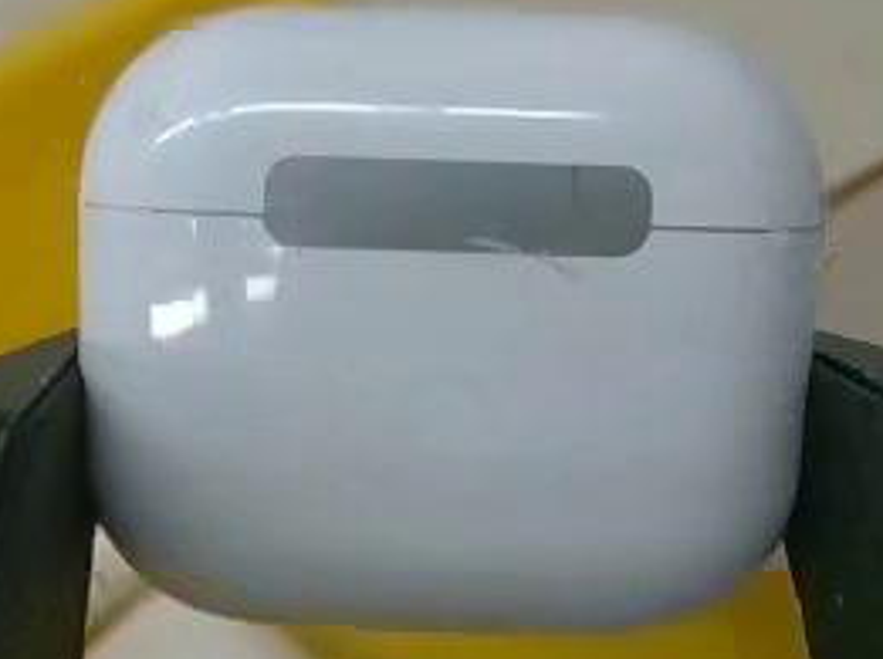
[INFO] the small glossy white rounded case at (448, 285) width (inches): 1.9
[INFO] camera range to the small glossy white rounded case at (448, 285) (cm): 8.4
